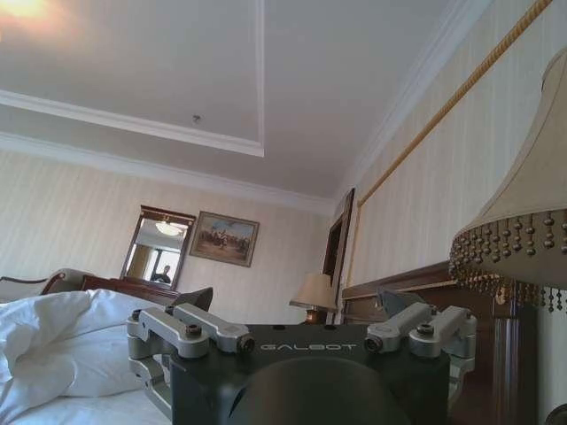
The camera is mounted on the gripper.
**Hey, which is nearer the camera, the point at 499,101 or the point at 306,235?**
The point at 499,101.

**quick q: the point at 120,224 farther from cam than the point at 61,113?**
Yes.

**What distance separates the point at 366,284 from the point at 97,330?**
~150 cm.

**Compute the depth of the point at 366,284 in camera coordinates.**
~212 cm.

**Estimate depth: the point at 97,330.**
~113 cm.

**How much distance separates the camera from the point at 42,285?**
~372 cm.

